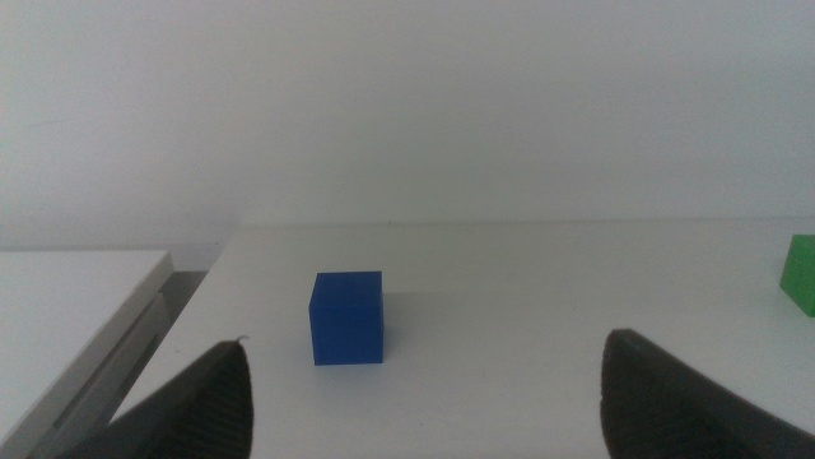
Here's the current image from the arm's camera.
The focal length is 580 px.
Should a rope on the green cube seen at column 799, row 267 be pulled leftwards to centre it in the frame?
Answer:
yes
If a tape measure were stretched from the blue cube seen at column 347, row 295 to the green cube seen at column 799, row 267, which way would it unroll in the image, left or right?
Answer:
right
